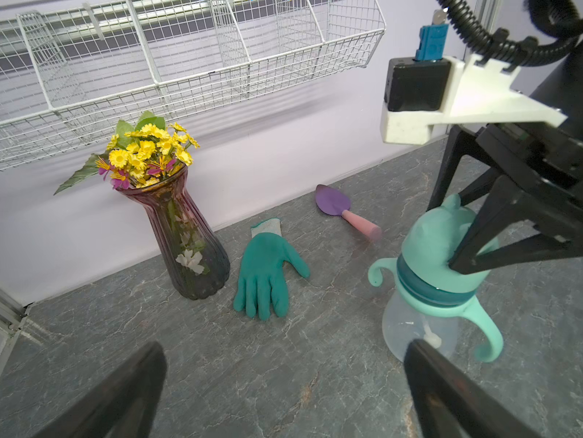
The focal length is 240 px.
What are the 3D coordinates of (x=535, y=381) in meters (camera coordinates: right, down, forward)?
(0.271, 0.169, 0.288)

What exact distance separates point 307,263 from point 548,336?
0.32 metres

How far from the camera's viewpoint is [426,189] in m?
0.57

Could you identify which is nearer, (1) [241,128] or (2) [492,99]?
(2) [492,99]

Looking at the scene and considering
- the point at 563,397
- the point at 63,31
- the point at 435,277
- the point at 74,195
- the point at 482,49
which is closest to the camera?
the point at 482,49

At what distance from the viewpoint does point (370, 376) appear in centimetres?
30.8

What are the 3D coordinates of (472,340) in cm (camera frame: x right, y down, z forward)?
(23.0, 14.5, 32.6)

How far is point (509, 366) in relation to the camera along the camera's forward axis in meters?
0.30

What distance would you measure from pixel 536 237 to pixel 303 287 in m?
0.30

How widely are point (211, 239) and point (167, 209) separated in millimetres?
89

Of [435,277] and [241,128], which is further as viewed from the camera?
[241,128]

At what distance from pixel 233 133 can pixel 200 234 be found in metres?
0.24

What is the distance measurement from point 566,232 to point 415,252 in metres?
0.09

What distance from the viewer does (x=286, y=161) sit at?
0.59m

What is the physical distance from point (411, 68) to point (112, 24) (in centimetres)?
43.1

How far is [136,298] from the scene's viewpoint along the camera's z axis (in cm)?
43.8

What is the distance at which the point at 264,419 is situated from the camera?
0.29 metres

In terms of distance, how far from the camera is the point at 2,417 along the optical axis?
0.32 m

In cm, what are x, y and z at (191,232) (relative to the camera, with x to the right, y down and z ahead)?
(-15.2, 1.9, 36.5)

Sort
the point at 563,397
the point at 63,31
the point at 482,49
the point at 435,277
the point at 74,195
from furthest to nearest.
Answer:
the point at 74,195, the point at 63,31, the point at 563,397, the point at 435,277, the point at 482,49

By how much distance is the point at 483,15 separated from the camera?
2.048ft

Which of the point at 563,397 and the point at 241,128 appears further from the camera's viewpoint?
the point at 241,128

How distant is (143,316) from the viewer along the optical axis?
0.41 meters
